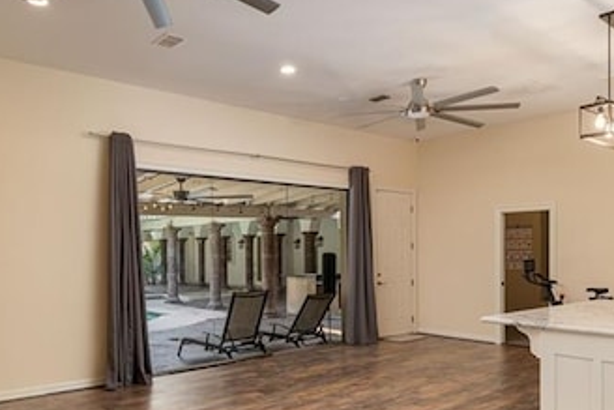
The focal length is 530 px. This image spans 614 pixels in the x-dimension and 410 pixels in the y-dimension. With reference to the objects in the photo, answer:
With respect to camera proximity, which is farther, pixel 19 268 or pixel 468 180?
pixel 468 180

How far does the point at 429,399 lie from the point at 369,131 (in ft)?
14.8

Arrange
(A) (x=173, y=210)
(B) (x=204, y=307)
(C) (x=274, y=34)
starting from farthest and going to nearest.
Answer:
(B) (x=204, y=307), (A) (x=173, y=210), (C) (x=274, y=34)

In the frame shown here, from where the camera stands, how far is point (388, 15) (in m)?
4.21

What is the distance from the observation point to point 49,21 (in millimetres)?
4436

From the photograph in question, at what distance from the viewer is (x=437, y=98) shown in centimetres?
634

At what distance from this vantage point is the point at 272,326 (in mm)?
8853

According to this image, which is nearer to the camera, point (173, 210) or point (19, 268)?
point (19, 268)

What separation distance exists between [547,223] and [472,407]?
3.89 meters

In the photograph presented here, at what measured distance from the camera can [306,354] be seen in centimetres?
705

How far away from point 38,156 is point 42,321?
1630mm

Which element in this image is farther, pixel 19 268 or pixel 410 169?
pixel 410 169

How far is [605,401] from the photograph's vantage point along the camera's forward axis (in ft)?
10.8

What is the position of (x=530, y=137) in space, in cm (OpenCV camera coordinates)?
(314, -92, 749)

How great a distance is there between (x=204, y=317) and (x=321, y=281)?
99.6 inches

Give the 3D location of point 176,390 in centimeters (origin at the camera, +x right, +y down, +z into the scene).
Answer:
(-131, 188, 529)

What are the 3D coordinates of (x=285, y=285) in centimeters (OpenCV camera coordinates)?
(-49, 192, 1244)

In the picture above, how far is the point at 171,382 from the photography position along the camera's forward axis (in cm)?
559

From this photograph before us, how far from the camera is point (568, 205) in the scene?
706 cm

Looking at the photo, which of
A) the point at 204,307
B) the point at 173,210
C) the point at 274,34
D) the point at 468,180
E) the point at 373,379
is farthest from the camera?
the point at 204,307

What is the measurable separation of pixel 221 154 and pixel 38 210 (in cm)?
221

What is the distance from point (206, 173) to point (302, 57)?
2.18 m

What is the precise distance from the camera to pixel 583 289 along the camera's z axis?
685 centimetres
